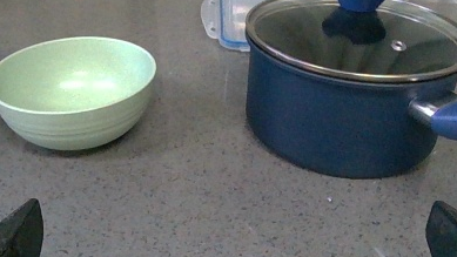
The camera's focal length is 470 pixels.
* **the green bowl @ x=71, y=93 depth:** 43.4 centimeters.
* **sideways move to the green bowl @ x=71, y=93:** 11.7 centimeters left.
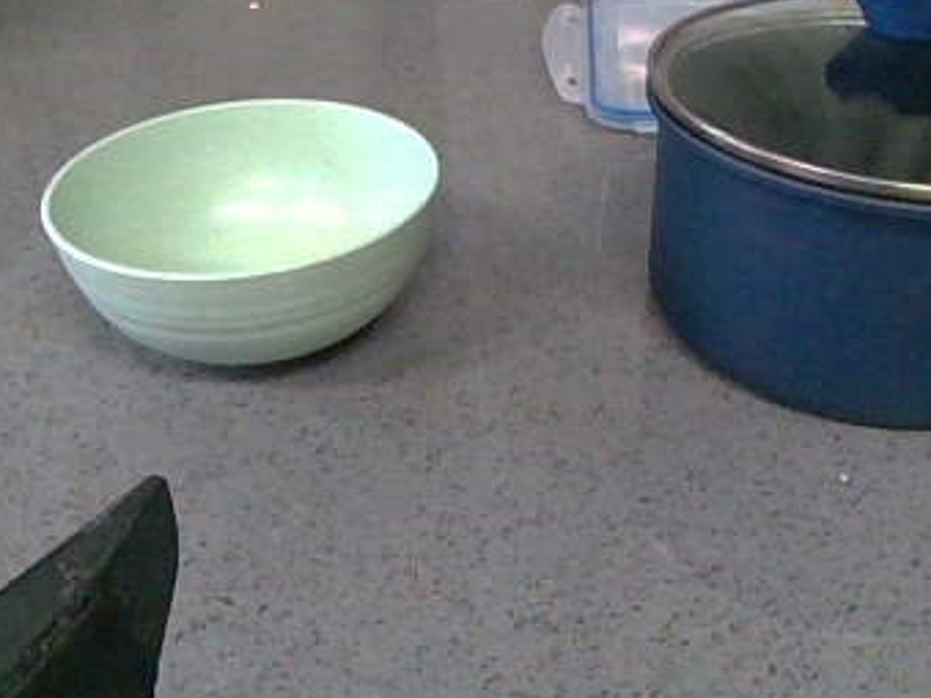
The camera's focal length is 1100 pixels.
* **the green bowl @ x=243, y=234 depth:** 43.4 centimeters.
* **sideways move to the green bowl @ x=243, y=234:** 11.7 centimeters left.
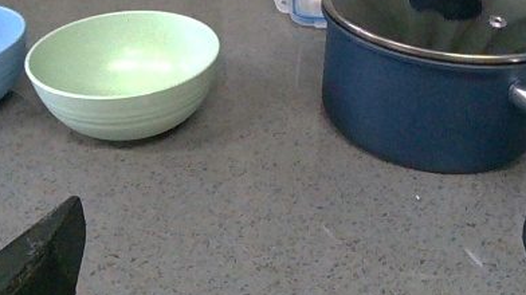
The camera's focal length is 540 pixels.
* **the green bowl @ x=120, y=75 depth:** 43.4 centimeters.
* **sideways move to the green bowl @ x=120, y=75:** 11.4 centimeters left.
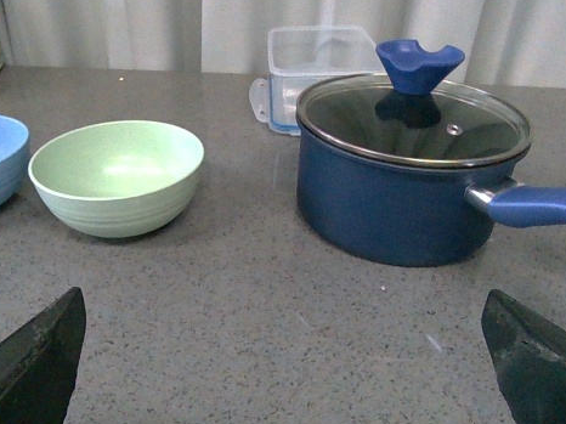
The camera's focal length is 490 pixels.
* **the green bowl @ x=114, y=180 depth:** 43.4 centimeters.
* **sideways move to the green bowl @ x=114, y=180:** 11.7 centimeters left.
